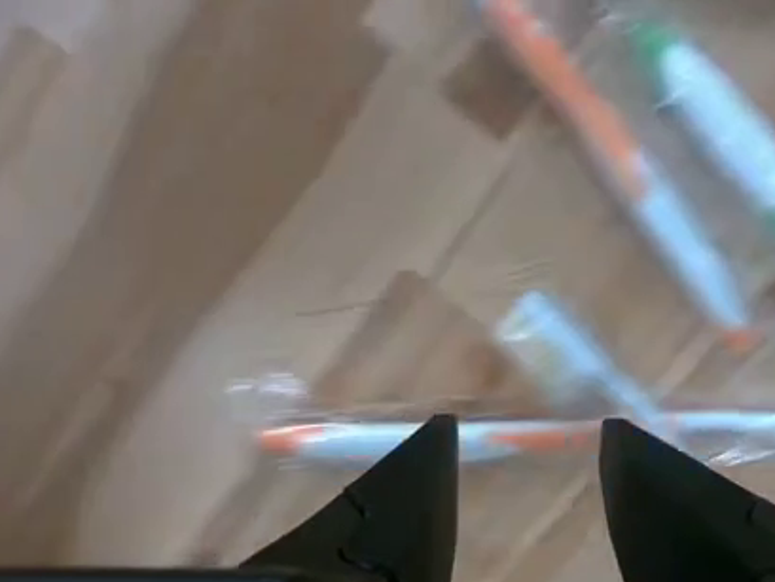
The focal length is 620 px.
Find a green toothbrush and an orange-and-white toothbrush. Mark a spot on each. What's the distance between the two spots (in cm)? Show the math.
Green toothbrush: pixel (724, 122), depth: about 17.0 cm
Orange-and-white toothbrush: pixel (637, 179), depth: about 17.0 cm
Offset in the image plane: about 2.9 cm
Depth offset = 17.0 - 17.0 = 0.0 cm
Distance = sqrt(offset in the image plane^2 + depth offset^2) = sqrt(2.9^2 + 0.0^2) = 2.9 cm
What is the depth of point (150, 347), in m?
0.159
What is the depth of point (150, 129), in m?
0.144
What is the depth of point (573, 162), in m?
0.166
